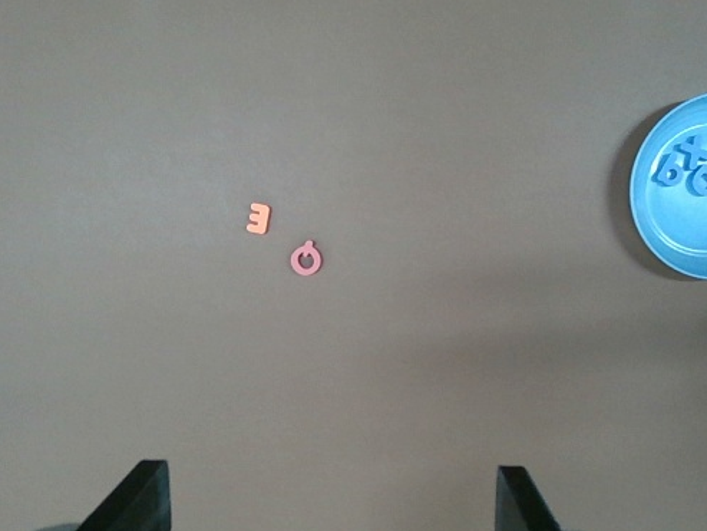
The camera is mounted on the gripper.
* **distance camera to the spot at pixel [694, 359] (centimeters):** 62
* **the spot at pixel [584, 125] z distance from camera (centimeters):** 60
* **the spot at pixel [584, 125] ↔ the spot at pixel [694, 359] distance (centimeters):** 30
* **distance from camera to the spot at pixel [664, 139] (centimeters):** 59
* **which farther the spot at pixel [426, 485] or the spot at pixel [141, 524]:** spot at pixel [426, 485]
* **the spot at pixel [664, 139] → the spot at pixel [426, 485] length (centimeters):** 47
